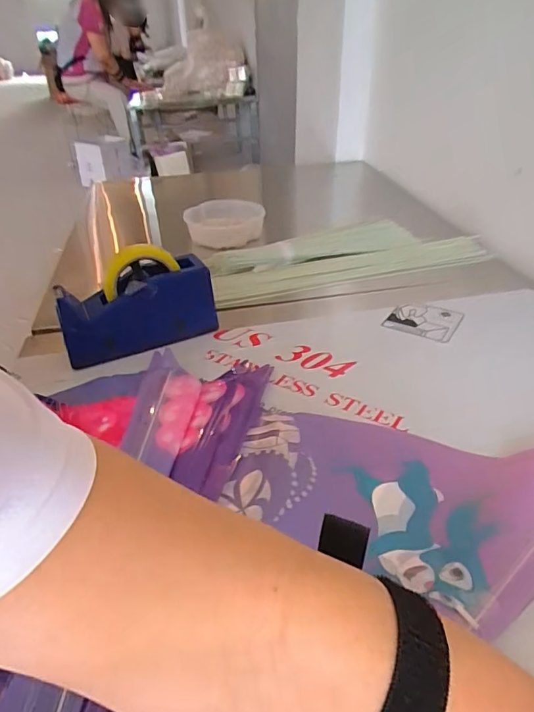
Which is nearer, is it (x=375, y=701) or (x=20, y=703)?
(x=375, y=701)

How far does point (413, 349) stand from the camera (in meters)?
0.624

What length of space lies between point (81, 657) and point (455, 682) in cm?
11.9

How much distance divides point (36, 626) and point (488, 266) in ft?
2.771

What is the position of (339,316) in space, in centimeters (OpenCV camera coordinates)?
(10.8, -5.9, 71.0)

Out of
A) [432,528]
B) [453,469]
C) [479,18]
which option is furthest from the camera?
[479,18]

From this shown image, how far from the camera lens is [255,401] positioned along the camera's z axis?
546mm

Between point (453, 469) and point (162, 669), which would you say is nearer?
point (162, 669)

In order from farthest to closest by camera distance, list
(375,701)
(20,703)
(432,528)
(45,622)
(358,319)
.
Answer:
(358,319) → (432,528) → (20,703) → (375,701) → (45,622)

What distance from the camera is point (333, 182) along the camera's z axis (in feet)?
4.683

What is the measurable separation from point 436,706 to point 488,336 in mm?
546

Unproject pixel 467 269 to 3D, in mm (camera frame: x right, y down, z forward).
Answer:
(340, -146, 811)

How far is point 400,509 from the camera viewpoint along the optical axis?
42.3cm

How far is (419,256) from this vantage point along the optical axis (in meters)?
0.840

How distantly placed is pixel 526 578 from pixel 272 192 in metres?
1.303

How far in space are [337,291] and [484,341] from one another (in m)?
0.242

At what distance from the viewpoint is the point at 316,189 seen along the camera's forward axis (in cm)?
145.1

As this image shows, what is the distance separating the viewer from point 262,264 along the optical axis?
835mm

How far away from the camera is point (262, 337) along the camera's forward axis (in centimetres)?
66.4

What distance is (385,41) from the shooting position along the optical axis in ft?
2.909

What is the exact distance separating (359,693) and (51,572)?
10.2cm

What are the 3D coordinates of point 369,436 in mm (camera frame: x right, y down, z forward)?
(108, 84, 500)

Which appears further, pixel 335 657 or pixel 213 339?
pixel 213 339
